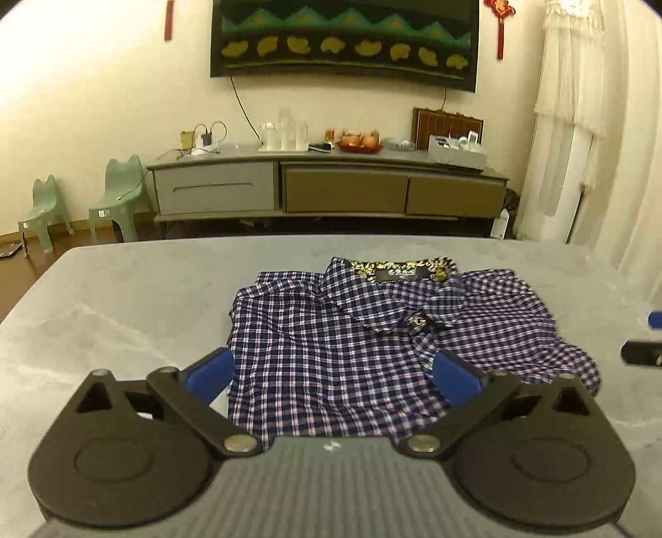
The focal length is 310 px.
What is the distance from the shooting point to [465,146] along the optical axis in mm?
1283

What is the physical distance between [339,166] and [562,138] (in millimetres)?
1239

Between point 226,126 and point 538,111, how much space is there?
1.725 m

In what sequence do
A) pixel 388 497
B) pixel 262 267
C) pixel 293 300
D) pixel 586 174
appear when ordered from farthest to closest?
pixel 586 174 > pixel 262 267 > pixel 293 300 > pixel 388 497

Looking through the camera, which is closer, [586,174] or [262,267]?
[262,267]

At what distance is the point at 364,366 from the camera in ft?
0.877

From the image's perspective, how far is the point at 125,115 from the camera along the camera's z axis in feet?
4.186

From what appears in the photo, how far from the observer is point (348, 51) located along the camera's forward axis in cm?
118.9

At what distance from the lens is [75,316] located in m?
0.314

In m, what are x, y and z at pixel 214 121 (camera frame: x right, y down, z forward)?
(-0.625, -0.844, 1.390)

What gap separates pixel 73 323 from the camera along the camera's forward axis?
0.304m

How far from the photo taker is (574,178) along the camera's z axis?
1244mm

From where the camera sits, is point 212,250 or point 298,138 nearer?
point 212,250

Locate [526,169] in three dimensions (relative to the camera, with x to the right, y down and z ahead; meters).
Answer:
(1.252, -0.728, 1.618)

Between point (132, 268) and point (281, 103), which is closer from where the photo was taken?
point (132, 268)

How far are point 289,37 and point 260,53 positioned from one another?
162 millimetres

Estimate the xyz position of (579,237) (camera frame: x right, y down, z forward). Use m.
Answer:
(1.478, -0.264, 1.401)

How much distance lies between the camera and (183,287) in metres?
0.389

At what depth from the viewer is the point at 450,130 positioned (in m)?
1.456

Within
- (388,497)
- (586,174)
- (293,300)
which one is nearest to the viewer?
(388,497)

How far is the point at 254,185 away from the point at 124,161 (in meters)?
0.928

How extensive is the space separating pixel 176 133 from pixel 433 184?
137.7 centimetres

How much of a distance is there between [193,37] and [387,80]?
1.073 meters
